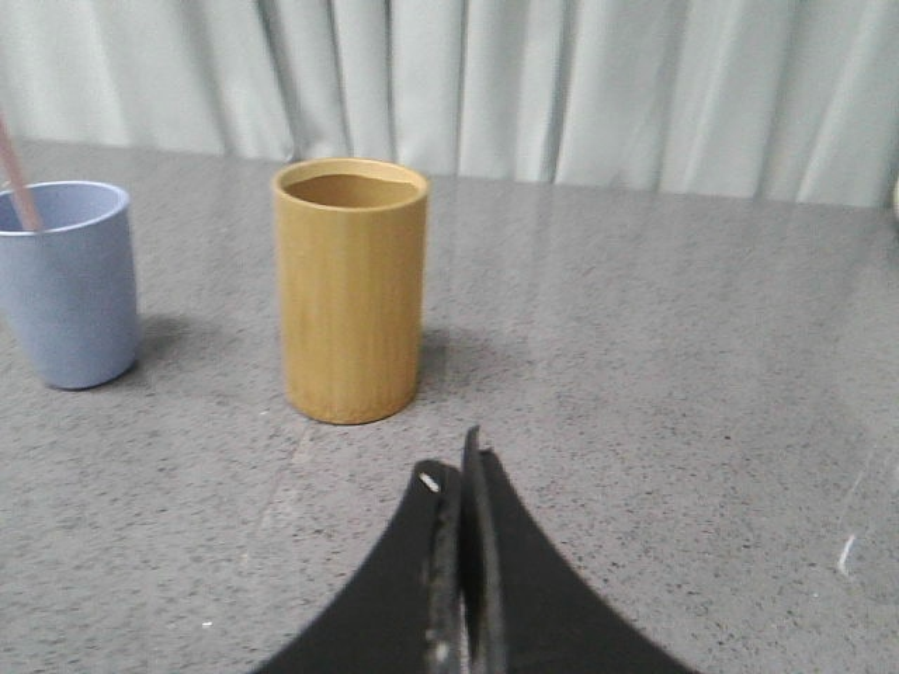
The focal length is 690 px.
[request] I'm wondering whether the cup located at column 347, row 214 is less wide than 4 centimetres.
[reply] no
